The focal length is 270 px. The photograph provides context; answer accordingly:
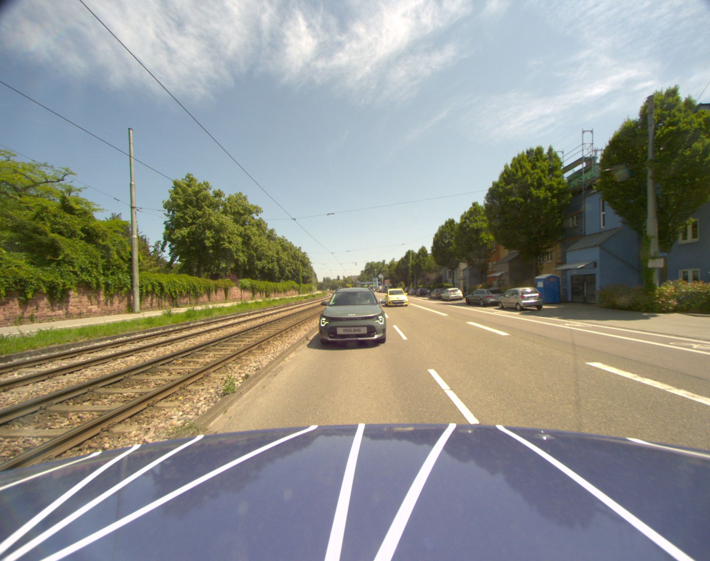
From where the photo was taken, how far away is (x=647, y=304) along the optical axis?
42.0 ft

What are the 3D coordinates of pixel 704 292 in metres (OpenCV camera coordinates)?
(16.29, 0.57, 12.00)

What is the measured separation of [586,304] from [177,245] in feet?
136

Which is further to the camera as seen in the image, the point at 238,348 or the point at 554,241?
the point at 554,241

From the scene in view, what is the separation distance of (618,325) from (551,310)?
5.64 meters

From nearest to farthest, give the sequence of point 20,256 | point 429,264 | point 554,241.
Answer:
point 20,256 → point 554,241 → point 429,264

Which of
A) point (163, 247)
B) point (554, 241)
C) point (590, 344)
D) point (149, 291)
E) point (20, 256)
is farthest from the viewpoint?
point (163, 247)

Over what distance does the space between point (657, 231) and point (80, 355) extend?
78.0ft

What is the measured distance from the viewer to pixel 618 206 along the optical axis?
14.6m

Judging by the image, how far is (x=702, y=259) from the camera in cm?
1373

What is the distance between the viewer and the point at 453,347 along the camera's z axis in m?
7.03

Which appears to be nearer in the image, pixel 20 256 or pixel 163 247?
pixel 20 256

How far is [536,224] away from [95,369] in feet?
86.3

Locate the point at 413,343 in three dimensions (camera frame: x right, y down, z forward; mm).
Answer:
(1742, 1849, 7720)

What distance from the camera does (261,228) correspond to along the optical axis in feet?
159

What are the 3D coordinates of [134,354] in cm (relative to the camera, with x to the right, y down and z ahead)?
(-581, 197, 721)

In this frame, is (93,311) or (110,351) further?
(93,311)

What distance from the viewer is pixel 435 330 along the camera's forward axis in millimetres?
9757

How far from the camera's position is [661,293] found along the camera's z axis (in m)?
12.5

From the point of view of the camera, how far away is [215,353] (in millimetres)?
7676

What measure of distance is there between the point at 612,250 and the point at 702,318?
7.00 metres

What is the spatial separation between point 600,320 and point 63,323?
26.0 m

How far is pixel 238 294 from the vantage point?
33.9m
